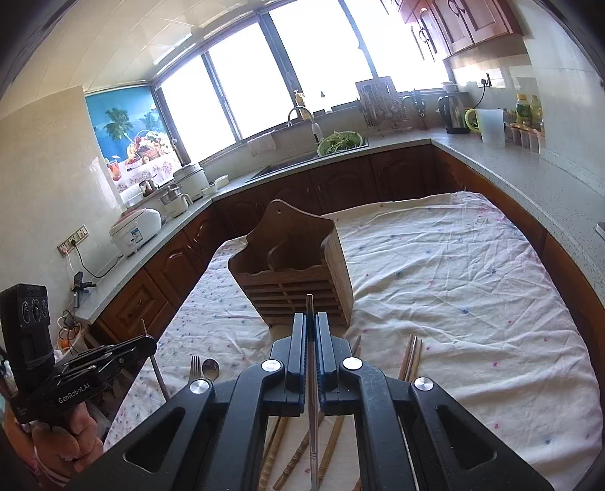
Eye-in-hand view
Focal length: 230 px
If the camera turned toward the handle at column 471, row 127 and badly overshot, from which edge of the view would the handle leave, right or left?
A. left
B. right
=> A
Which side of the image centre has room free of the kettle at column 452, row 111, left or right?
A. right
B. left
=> B
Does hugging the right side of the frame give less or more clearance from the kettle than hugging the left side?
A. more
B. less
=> B
